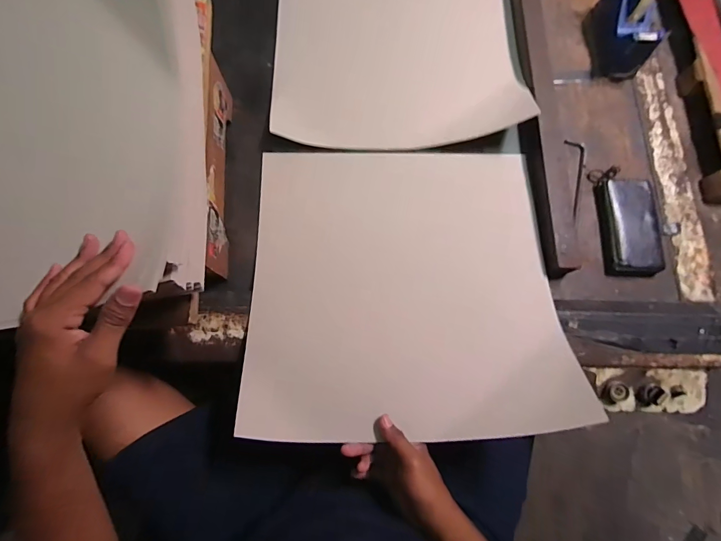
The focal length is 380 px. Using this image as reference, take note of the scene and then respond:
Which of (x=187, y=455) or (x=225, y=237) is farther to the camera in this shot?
(x=225, y=237)

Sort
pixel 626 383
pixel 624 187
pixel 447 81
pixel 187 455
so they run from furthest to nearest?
pixel 447 81 → pixel 624 187 → pixel 626 383 → pixel 187 455

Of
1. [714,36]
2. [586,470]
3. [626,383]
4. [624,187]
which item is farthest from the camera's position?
[714,36]

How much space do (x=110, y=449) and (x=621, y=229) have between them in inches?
31.55

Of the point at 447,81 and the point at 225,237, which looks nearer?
the point at 225,237

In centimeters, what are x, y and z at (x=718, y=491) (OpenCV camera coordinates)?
(116.3, 71.9, 130.5)

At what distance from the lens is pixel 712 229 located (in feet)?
5.256

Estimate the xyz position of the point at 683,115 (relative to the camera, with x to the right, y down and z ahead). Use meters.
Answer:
(1.432, -0.692, 1.739)

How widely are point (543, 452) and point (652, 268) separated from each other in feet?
2.985

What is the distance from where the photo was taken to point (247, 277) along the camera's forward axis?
0.578m

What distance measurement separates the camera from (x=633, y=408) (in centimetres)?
56.6

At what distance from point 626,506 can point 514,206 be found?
1.257 meters

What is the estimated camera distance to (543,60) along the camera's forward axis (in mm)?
684

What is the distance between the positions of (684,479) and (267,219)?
5.325ft

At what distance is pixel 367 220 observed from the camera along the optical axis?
658 millimetres

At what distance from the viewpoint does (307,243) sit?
0.626 meters

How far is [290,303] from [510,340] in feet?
1.081

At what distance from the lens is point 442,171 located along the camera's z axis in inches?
25.94

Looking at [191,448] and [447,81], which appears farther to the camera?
[447,81]

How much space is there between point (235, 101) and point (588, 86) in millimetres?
652

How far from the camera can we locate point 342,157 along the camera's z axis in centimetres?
66.1

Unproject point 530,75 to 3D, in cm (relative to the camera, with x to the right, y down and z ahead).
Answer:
(29.8, -34.4, 67.6)

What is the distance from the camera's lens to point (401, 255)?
64.7 centimetres
